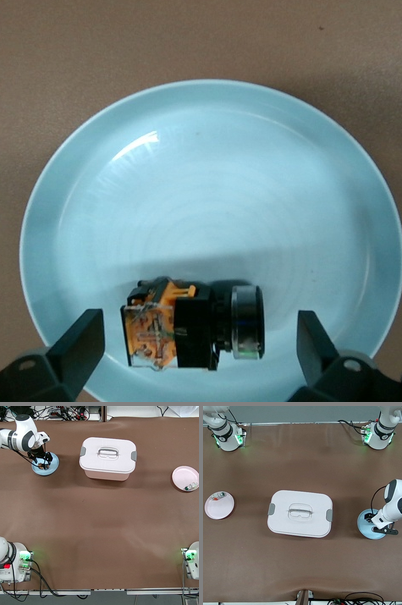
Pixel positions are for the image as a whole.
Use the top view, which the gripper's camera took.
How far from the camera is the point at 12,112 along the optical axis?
0.551ft

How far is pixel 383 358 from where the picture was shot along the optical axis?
0.184 m

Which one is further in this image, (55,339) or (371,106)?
(55,339)

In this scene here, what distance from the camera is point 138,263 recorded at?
177 mm

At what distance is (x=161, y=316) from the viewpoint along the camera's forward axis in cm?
15.4

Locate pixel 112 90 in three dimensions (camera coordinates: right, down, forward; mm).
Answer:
(-43, -53, 162)

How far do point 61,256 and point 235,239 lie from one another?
0.091m

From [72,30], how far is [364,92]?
141mm

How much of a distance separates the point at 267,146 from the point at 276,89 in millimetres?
28

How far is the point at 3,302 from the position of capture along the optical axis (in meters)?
0.193

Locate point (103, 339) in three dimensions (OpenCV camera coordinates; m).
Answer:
(-0.045, 0.065, 0.155)

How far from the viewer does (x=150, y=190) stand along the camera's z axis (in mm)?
167

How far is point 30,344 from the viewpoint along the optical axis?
19.8 cm

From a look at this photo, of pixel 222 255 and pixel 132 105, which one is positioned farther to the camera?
pixel 222 255

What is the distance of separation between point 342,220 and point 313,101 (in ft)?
0.197

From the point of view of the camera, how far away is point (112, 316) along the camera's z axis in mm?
184

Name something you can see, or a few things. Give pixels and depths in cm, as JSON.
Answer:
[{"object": "orange switch", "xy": [193, 325], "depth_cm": 15.0}]
